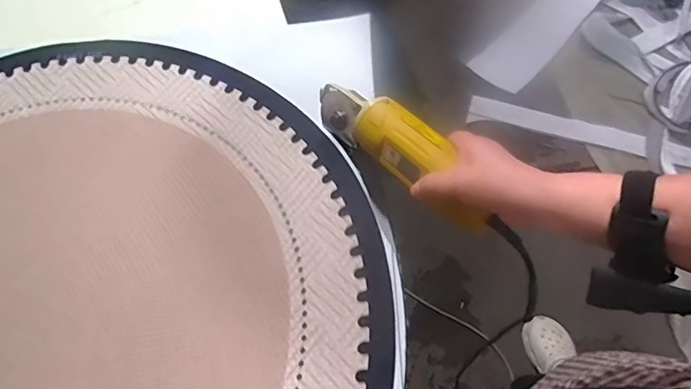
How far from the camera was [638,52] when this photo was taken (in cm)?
151.0

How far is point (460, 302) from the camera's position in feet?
4.181

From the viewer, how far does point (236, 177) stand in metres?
0.589

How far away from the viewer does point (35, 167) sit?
0.622 metres

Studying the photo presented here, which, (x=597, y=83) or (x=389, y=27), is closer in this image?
(x=597, y=83)

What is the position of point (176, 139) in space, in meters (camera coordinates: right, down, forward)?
(-0.205, -0.066, 0.620)

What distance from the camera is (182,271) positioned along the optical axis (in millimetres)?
554

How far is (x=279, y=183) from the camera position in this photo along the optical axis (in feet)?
1.887

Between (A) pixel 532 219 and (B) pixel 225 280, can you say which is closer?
(A) pixel 532 219

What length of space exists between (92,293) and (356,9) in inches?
58.20

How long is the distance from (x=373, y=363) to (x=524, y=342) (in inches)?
35.31

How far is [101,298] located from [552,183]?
1.574 feet

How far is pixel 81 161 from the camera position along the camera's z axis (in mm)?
619

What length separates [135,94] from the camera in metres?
0.647

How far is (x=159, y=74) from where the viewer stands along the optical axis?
655 mm

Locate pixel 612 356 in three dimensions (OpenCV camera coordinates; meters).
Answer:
(0.350, 0.212, 0.665)

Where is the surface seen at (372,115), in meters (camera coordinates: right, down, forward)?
(0.028, -0.081, 0.521)

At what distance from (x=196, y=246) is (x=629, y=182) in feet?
1.390

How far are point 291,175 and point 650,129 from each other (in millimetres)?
1269

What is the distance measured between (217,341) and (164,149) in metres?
0.246

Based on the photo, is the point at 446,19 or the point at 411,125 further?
the point at 446,19

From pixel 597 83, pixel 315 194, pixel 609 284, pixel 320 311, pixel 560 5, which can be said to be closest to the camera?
pixel 609 284

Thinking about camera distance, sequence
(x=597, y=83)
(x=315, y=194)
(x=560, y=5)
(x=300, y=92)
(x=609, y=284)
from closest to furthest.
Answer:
(x=609, y=284) → (x=315, y=194) → (x=300, y=92) → (x=597, y=83) → (x=560, y=5)
